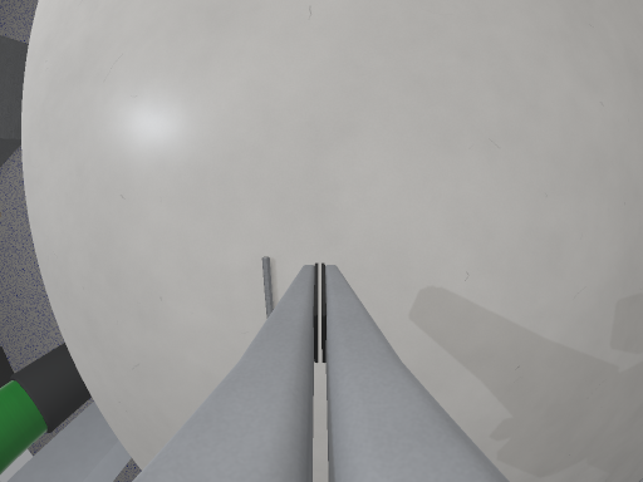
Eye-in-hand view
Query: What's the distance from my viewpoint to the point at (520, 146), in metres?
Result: 0.119 metres.
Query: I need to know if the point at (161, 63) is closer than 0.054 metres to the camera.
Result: No.
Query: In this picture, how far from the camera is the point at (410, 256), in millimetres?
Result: 134 millimetres.
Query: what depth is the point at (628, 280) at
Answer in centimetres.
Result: 12.1 centimetres.
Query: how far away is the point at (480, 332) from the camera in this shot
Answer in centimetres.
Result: 13.7 centimetres.
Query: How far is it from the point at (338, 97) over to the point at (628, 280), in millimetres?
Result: 228 millimetres.
